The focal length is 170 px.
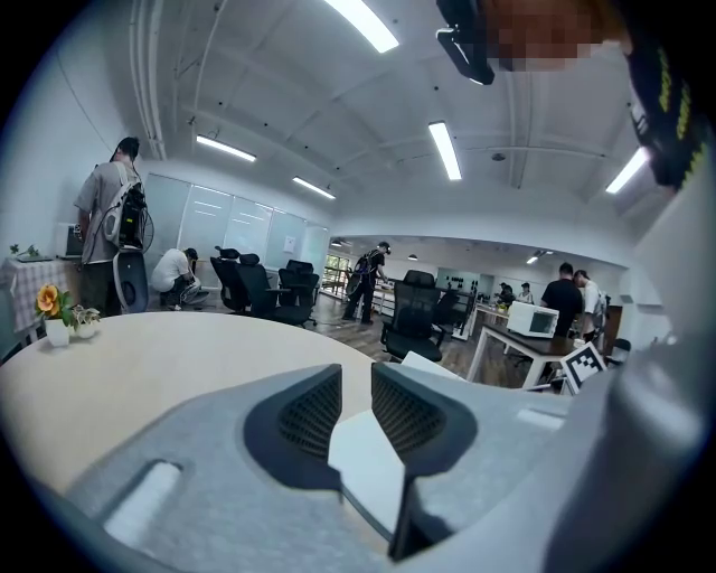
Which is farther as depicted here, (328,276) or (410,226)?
(328,276)

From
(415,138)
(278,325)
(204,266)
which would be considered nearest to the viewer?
(278,325)

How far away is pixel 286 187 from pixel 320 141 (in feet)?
5.808

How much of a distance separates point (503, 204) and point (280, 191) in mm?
5490

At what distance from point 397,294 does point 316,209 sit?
15.036ft

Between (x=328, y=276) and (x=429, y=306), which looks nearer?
(x=429, y=306)

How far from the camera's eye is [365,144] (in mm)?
2865

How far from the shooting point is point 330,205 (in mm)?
5553

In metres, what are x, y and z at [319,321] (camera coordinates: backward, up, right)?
(-2.954, -0.712, -0.672)

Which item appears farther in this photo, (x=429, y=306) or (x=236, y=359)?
(x=429, y=306)

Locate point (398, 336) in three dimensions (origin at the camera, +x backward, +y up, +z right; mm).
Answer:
(-1659, -556, 433)

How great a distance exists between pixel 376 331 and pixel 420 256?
12.162 feet

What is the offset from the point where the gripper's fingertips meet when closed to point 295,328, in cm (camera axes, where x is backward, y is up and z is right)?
(-55.6, -13.9, -26.1)

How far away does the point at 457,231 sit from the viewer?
10.718 ft

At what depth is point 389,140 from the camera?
9.029 feet

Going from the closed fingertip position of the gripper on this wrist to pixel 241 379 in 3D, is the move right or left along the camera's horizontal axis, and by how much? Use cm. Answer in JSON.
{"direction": "left", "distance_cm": 26.0}

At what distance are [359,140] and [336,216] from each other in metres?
3.013

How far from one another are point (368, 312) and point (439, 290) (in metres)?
1.977

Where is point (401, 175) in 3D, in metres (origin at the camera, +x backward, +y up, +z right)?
(-3.866, 2.778, 1.148)

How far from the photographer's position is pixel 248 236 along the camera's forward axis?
3.858 metres

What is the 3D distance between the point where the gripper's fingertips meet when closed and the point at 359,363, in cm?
43.1

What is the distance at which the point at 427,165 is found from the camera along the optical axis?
3.189 meters

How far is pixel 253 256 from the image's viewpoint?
182.3 cm

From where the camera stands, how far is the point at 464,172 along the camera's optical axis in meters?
2.944

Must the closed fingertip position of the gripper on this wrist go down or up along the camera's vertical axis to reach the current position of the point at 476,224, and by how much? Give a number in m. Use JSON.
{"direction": "up", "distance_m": 1.272}

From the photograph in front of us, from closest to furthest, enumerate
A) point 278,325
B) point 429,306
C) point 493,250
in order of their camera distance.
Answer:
point 278,325
point 429,306
point 493,250

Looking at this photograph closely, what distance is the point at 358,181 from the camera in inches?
182.26
